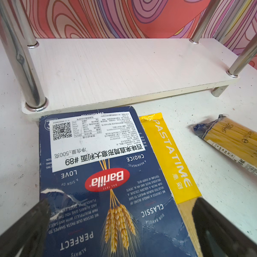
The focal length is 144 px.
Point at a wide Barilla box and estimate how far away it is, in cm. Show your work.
Pixel: (103, 178)
Opposite edges: (40, 188), (166, 181)
Size in pixels = √((166 - 40)² + (188 - 181)²) = 126 px
Actual size ≈ 13.9 cm
Depth = focal length · actual size / size in pixels = 144 · 13.9 / 126 = 15.9 cm
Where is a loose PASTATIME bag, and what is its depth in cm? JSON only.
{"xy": [170, 156], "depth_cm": 23.6}
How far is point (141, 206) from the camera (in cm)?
15.3
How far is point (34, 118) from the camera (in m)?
0.207
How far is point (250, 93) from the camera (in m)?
0.458
